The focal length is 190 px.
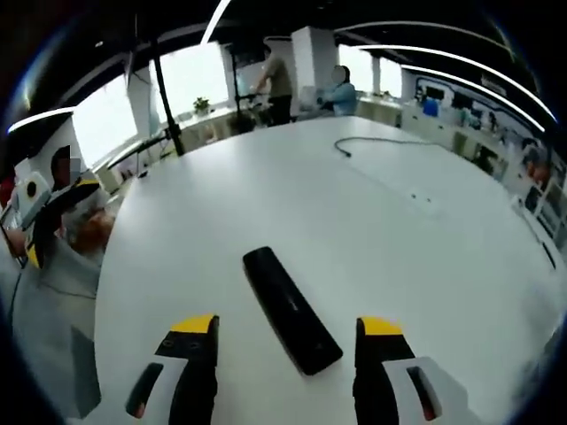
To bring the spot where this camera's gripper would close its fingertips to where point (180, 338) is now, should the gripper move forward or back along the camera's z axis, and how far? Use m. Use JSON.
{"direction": "back", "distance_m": 0.055}

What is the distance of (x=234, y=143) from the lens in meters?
0.63

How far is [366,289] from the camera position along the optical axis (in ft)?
0.61

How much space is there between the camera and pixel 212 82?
8.756 ft

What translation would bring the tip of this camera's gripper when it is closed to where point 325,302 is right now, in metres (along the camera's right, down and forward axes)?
(0.031, 0.021, 0.053)

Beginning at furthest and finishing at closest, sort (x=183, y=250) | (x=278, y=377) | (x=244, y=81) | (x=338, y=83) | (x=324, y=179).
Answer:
(x=338, y=83)
(x=244, y=81)
(x=324, y=179)
(x=183, y=250)
(x=278, y=377)

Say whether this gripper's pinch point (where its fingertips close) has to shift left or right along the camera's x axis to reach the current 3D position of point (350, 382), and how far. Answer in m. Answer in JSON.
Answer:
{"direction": "right", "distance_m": 0.046}

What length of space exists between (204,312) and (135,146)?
31.56 inches

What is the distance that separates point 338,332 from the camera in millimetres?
155

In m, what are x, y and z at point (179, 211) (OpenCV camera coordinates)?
(-0.211, -0.034, 0.333)

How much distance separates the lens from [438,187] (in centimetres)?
32.0

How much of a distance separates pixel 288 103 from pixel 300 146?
2.13 meters

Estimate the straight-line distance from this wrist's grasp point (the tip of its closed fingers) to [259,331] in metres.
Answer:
0.07

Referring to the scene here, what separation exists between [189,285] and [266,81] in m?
2.45

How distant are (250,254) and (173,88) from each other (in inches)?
152.16

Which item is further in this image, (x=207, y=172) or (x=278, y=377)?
(x=207, y=172)

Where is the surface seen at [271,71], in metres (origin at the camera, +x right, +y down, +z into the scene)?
(-0.163, -1.910, 1.681)

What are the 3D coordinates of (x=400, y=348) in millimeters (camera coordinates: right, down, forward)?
(54, 56, 61)

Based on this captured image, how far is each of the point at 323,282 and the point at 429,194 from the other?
1.007ft

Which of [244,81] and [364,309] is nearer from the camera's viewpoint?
[364,309]

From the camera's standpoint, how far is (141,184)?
19.33 inches

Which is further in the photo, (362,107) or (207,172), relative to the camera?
(362,107)

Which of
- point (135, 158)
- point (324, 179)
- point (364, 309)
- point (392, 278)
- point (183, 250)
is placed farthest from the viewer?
point (135, 158)

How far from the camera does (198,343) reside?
7.2 cm

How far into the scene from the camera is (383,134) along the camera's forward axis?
62.1 cm

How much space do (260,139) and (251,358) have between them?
0.66 metres

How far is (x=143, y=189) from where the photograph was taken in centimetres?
45.8
